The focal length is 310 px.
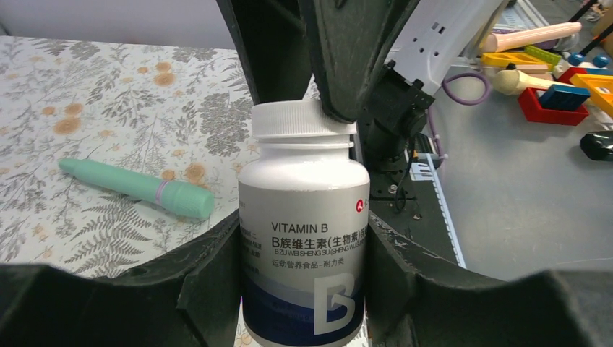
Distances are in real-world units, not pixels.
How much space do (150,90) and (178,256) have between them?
1.915ft

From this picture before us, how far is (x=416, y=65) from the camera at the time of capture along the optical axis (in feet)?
1.265

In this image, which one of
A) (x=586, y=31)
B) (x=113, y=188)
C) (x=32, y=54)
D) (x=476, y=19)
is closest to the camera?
(x=476, y=19)

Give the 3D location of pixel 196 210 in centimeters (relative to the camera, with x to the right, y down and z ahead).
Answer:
(-14.4, 4.3, 40.1)

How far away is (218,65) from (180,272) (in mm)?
633

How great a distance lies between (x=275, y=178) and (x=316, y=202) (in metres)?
0.015

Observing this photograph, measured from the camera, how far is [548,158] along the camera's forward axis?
1.793 ft

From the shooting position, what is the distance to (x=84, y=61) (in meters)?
0.612

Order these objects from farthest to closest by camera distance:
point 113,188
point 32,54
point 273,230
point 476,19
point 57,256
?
point 32,54, point 113,188, point 57,256, point 476,19, point 273,230

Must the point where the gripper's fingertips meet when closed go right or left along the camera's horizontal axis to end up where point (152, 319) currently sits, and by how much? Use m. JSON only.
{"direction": "left", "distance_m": 0.026}

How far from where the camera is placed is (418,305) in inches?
2.68

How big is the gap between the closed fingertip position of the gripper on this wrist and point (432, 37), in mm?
329

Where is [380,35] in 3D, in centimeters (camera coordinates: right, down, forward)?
(2.4, -4.7, 10.2)

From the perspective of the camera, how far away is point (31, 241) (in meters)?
0.395

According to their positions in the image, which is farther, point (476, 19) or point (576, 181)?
point (576, 181)

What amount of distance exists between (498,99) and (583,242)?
1.027 feet

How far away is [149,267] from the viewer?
77mm

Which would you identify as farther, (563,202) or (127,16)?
(127,16)

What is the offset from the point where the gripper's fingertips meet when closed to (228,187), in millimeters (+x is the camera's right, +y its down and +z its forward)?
(-116, -3, 316)

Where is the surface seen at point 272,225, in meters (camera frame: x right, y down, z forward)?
(-0.012, 0.016, 0.102)

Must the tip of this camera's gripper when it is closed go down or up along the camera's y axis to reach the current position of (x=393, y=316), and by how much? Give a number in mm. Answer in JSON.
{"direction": "down", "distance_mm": 21}

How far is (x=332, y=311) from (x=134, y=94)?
1.963ft

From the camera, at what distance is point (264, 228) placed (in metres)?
0.104

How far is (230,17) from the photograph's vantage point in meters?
0.125

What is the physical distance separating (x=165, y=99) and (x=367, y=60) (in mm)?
553

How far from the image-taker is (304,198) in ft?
0.326

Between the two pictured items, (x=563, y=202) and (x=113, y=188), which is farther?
(x=563, y=202)
